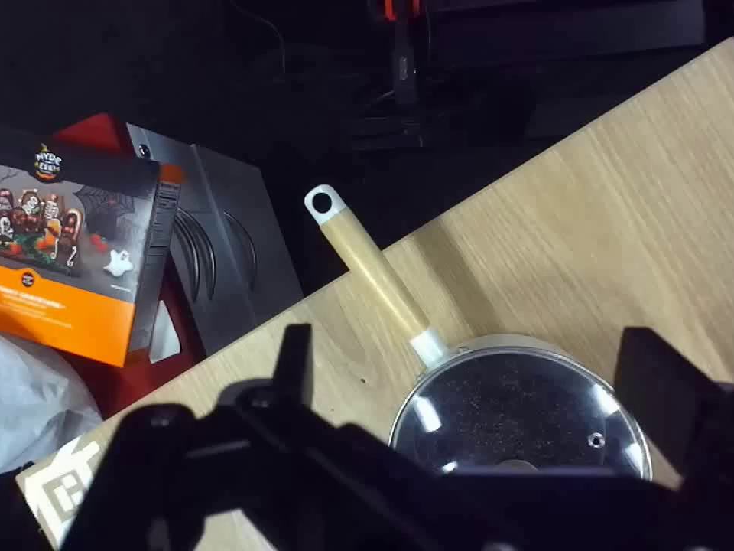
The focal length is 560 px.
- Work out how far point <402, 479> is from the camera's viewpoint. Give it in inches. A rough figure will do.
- 3 in
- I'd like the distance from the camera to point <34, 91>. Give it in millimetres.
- 1400 mm
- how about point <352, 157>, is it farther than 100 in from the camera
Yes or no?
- no
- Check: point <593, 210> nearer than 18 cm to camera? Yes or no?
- no
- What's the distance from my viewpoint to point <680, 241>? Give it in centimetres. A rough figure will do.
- 43 cm
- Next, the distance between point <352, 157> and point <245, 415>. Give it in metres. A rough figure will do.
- 1.19 m
